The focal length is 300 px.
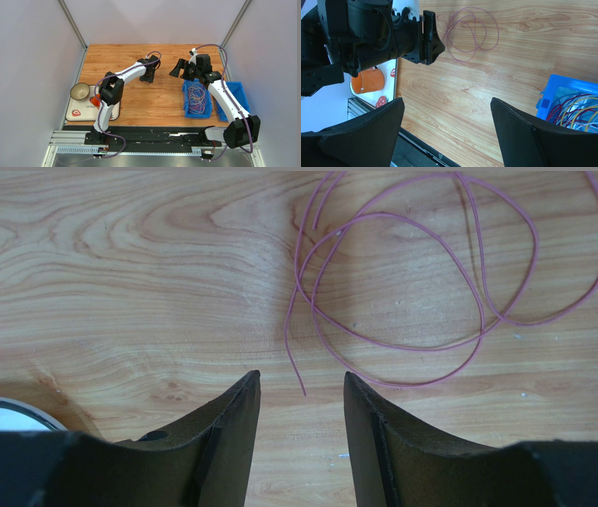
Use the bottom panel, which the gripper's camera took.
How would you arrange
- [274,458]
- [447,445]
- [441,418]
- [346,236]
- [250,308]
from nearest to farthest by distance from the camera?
[447,445] → [346,236] → [250,308] → [441,418] → [274,458]

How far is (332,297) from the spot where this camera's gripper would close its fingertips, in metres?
0.045

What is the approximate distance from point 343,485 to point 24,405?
22.5 cm

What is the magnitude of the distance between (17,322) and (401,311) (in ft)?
0.753

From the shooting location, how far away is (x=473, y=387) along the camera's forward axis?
0.174 metres

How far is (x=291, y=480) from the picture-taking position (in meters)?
0.229

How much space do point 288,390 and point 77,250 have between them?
0.458 feet

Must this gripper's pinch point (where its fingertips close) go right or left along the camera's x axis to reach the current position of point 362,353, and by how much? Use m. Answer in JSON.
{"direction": "right", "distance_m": 0.034}

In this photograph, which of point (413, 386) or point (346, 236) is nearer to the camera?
point (346, 236)

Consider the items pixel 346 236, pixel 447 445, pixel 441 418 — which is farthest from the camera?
pixel 441 418

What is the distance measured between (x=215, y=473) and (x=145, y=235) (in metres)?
0.130

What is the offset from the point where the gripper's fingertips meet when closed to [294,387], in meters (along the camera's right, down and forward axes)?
(-0.005, 0.009, 0.038)

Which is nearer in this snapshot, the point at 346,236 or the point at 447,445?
the point at 447,445

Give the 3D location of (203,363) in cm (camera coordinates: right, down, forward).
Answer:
(-6.1, 1.3, 18.6)

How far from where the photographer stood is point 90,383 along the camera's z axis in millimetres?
204

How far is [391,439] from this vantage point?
0.235 ft

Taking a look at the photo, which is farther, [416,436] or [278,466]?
[278,466]

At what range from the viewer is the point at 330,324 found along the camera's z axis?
164 millimetres

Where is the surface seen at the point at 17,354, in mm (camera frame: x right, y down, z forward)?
(-189, 8, 198)

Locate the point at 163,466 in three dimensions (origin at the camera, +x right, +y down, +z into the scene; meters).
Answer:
(-0.022, 0.019, 0.046)

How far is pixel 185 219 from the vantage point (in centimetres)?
14.6

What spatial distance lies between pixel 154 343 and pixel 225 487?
0.127m

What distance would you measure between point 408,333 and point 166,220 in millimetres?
135

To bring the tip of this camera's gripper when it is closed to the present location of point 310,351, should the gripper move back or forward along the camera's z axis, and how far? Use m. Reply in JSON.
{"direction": "forward", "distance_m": 0.025}

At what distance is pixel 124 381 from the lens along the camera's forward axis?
0.200 meters

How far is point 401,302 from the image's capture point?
0.507 feet

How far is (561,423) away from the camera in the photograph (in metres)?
0.179
